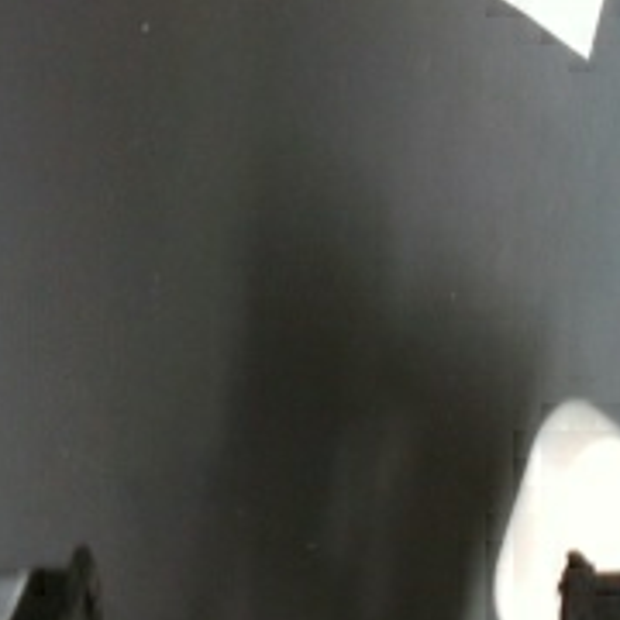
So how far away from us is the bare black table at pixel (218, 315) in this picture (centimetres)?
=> 18.5
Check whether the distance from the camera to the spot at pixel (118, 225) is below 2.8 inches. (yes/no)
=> No.
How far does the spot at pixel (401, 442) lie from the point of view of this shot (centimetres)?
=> 20.4
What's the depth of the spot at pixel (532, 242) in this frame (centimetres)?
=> 19.8
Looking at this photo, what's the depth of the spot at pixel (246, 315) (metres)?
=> 0.187
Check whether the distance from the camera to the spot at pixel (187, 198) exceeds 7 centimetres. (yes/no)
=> Yes.
